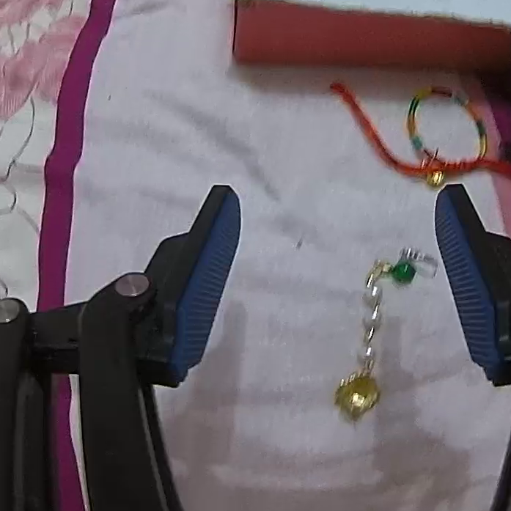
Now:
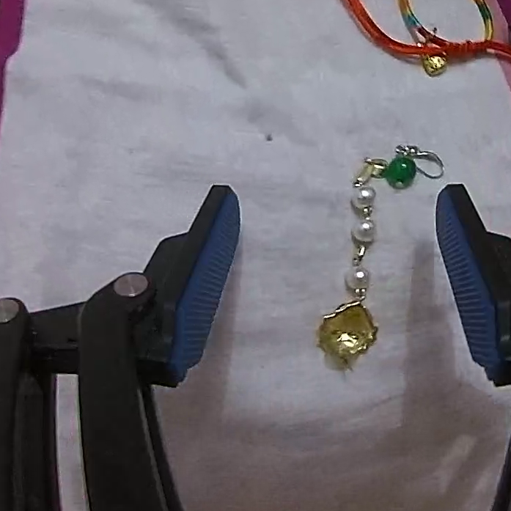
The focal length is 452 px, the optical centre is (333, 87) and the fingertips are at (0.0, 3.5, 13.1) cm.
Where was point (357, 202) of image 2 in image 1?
[368, 297]
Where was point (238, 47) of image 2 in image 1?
[272, 166]
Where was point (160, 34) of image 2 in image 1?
[205, 152]
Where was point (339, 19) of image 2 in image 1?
[356, 142]
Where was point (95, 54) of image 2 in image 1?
[151, 169]
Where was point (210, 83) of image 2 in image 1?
[250, 197]
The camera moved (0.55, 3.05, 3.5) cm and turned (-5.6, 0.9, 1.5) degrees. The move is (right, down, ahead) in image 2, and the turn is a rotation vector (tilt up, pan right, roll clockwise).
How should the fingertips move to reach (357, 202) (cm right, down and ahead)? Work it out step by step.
In image 1: (368, 297)
Lens distortion: too large to triangulate
Depth ≈ 13.9 cm
Right of the camera = (x - centre x) * depth / focal length = (357 - 333) * 13.9 / 452 = 0.7 cm
Down from the camera = (y - centre y) * depth / focal length = (202 - 87) * 13.9 / 452 = 3.5 cm
Offset = (right, down, depth) - fingertips = (0.7, 3.5, 13.9) - (0.0, 3.5, 13.1) = (0.7, 0.0, 0.8) cm
Is that point where the fingertips would close? maybe
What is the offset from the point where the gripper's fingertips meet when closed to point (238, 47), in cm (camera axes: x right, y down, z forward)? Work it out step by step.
In image 1: (272, 166)
Lens distortion: small
With the camera's turn undone = (272, 166) rotated by (5.6, -0.9, -1.5) degrees = (267, 123)
Disparity in y = 123 - 47 = 76 px
Pixels from centre = 123 - 87 = 36 px
Depth = (focal length * move down - pixels from centre * move ahead) / disparity = (452 * 3.05 - 36 * 3.5) / 76 = (1378.6 - 126) / 76 = 1252.6 / 76 = 16.5 cm
Right of the camera = (x - centre x) * depth / focal length = (238 - 333) * 16.5 / 452 = -3.5 cm
Down from the camera = (y - centre y) * depth / focal length = (47 - 87) * 16.5 / 452 = -1.5 cm
Offset = (right, down, depth) - fingertips = (-3.5, -1.5, 16.5) - (0.0, 3.5, 13.1) = (-3.5, -5.0, 3.4) cm
Is that point where the fingertips would close? no
